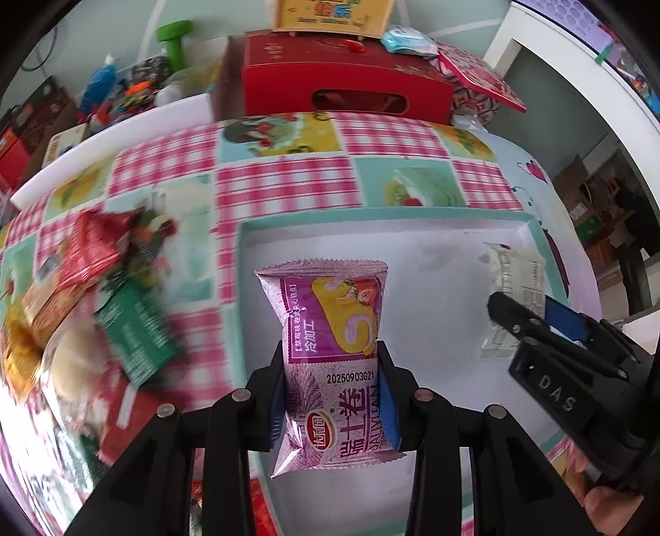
the white teal-rimmed tray seen at (x=453, y=264) vs the purple foil cake-roll packet seen at (x=330, y=363) closest = The purple foil cake-roll packet.
viewer distance to the point at (x=193, y=172) = 186 millimeters.
3D distance between the white teal-rimmed tray seen at (x=453, y=264) and the purple foil cake-roll packet seen at (x=330, y=363) = 154 millimeters.
